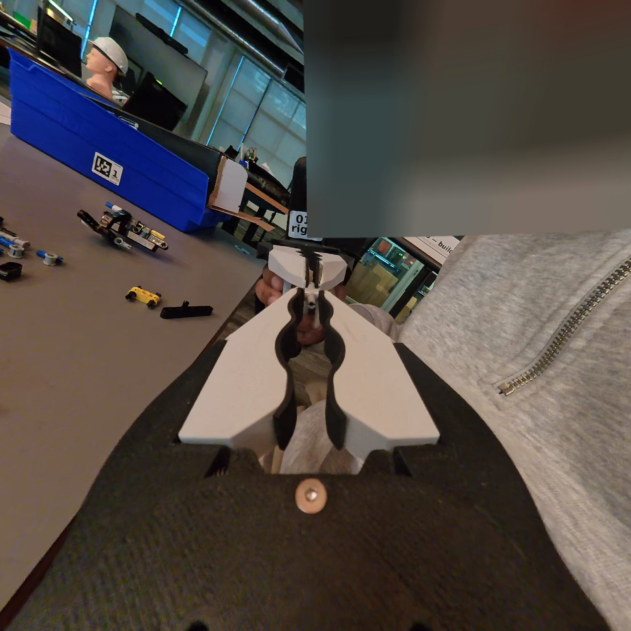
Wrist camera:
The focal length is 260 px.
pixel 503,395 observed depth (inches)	6
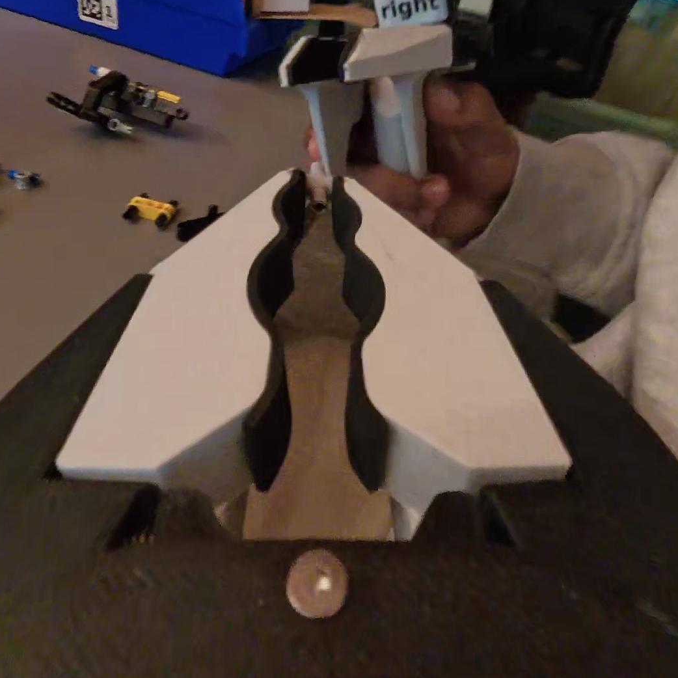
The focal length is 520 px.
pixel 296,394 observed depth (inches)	8
